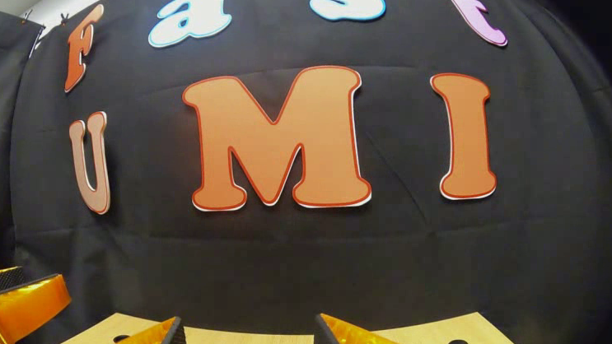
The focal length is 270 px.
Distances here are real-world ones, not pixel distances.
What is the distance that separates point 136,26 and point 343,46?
53.7 centimetres

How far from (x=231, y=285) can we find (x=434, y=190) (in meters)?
0.514

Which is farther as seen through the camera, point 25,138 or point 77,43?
point 77,43

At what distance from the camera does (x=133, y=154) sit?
1.688 feet

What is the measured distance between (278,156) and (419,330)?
620 mm

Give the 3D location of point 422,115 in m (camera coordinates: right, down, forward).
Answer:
(0.246, -0.136, 0.502)

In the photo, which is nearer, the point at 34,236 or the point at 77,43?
the point at 34,236

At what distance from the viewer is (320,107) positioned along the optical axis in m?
0.497

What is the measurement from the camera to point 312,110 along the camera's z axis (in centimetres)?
49.7

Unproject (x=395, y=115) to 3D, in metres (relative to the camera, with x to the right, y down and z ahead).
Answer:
(0.184, -0.130, 0.501)

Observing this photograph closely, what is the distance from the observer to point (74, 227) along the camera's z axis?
1.745 ft

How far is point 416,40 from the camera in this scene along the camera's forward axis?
500 millimetres

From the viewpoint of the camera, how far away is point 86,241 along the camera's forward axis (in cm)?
54.0

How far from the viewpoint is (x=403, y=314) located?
1.810 ft

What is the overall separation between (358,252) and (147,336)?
485mm

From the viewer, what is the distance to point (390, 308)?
547mm

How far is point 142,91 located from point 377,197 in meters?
0.584

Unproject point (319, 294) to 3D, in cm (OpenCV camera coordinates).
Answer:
(4.2, 30.8, 53.7)

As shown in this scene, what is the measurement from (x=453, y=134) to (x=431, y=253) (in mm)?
294

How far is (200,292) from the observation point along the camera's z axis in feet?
1.772
